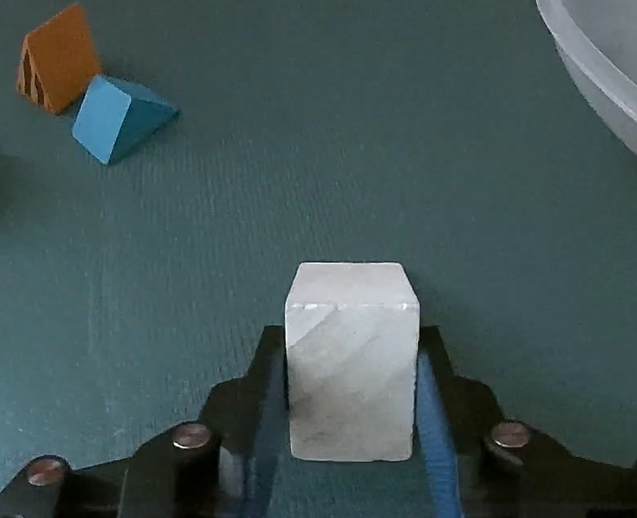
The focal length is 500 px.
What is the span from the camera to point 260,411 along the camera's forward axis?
0.09 meters

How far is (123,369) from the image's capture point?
13.1cm

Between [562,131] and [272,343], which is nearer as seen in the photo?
[272,343]

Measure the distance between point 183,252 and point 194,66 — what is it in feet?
0.33

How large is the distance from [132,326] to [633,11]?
31.7cm

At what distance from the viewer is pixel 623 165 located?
17.1 centimetres

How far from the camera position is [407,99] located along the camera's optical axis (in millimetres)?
192

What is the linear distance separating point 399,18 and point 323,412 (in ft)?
0.66

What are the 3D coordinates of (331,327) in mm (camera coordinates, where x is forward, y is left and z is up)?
(110, -3, -15)

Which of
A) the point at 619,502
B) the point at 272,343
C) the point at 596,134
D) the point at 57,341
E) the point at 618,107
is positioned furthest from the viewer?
the point at 596,134

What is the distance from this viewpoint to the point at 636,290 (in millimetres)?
140

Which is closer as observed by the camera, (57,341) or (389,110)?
(57,341)

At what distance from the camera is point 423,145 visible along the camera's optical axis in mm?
176

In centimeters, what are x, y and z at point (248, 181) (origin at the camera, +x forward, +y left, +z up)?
(16.8, 2.4, 2.6)

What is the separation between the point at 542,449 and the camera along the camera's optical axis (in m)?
0.07

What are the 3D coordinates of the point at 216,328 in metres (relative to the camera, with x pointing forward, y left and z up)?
(0.138, 0.029, -0.020)

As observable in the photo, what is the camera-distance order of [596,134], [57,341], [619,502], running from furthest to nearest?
1. [596,134]
2. [57,341]
3. [619,502]

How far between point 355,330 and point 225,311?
4.6cm

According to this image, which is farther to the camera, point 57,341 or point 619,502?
point 57,341

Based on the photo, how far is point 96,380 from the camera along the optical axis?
0.421ft

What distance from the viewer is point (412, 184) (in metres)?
0.17

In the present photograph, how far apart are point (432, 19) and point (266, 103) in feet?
0.35

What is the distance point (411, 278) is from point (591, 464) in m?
0.08
